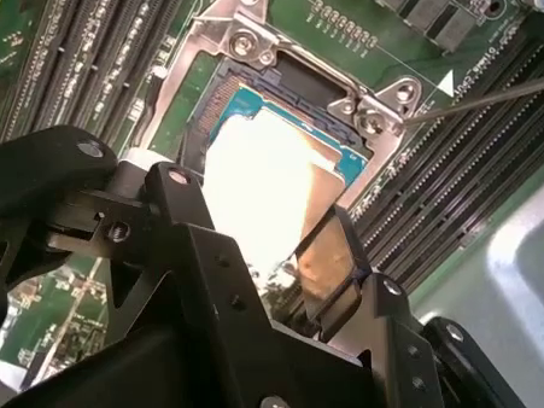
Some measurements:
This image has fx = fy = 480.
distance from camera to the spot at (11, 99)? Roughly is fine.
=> 14 centimeters.
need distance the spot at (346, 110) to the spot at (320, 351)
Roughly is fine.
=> Close to 8 centimeters.
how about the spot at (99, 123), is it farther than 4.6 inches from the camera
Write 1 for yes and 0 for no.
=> 1
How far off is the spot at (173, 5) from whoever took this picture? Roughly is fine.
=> Roughly 13 centimeters from the viewpoint.
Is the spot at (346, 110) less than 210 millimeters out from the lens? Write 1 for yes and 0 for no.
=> 1
